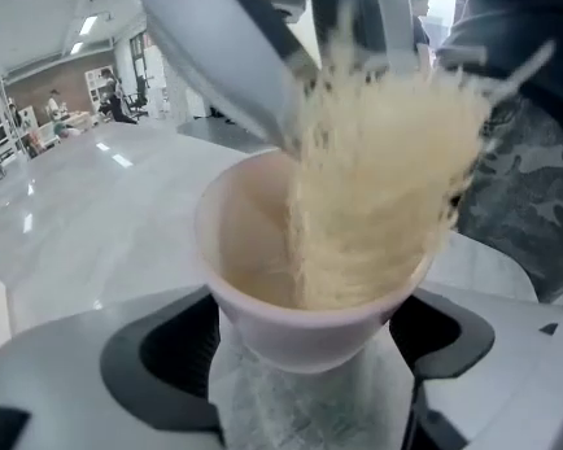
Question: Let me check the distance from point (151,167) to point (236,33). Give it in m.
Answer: They're about 0.314 metres apart.

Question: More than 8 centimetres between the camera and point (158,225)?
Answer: Yes

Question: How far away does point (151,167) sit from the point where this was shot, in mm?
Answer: Close to 276 millimetres.

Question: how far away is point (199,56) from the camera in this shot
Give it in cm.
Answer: Around 3.5 centimetres.

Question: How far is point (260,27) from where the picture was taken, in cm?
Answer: Estimated at 3.4 centimetres.

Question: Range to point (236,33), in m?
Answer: The camera is 0.033 metres from point (236,33).

